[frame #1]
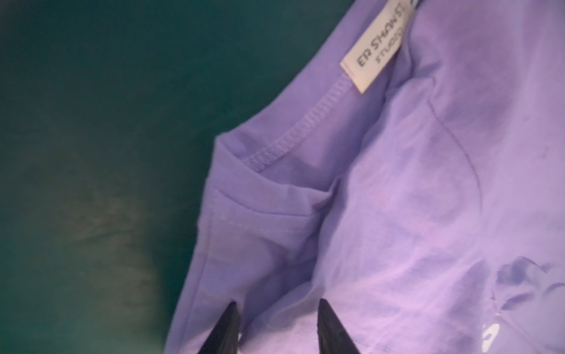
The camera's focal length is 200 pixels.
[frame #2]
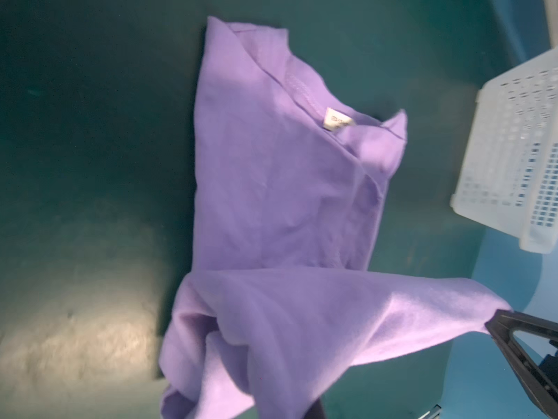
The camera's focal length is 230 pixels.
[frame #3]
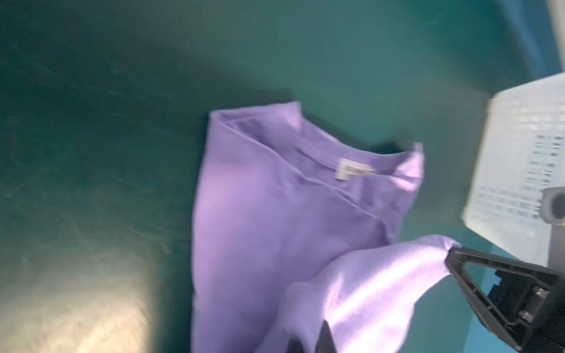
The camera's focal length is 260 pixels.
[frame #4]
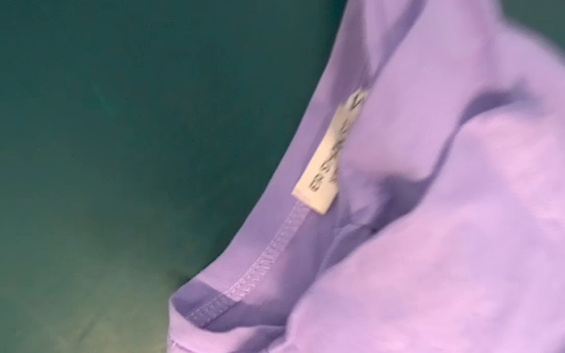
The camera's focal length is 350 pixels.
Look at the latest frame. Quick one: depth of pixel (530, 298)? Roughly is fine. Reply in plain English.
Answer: Relative to the camera, pixel (530, 298) sits at a depth of 15 centimetres.
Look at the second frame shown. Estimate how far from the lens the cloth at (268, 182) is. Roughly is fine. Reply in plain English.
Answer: Along the camera's viewing axis, the cloth at (268, 182) is 18 centimetres out.
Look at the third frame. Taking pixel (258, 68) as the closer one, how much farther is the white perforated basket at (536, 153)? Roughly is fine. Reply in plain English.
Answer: Behind pixel (258, 68), at a greater camera distance, sits the white perforated basket at (536, 153), by 13 centimetres.
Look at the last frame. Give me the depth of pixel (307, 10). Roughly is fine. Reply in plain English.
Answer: As far as I can tell, pixel (307, 10) is 15 centimetres from the camera.
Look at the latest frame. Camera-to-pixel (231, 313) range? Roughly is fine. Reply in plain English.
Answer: From where the picture was taken, pixel (231, 313) is about 14 centimetres away.
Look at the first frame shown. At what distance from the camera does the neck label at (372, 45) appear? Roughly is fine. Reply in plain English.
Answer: The neck label at (372, 45) appears at a camera distance of 8 centimetres.
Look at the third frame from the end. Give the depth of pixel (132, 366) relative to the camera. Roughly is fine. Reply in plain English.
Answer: Pixel (132, 366) sits 16 centimetres from the camera.
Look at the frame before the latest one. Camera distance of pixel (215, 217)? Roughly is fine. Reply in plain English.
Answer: The camera depth at pixel (215, 217) is 16 centimetres.
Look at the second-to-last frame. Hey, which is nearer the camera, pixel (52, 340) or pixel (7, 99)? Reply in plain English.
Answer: Looking at pixel (52, 340) and pixel (7, 99), the camera sits closer to pixel (7, 99).
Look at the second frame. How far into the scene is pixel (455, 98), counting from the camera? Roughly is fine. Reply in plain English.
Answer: The distance from the camera to pixel (455, 98) is 33 centimetres.
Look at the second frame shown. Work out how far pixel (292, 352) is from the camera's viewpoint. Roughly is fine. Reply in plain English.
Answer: Pixel (292, 352) appears at a camera distance of 8 centimetres.
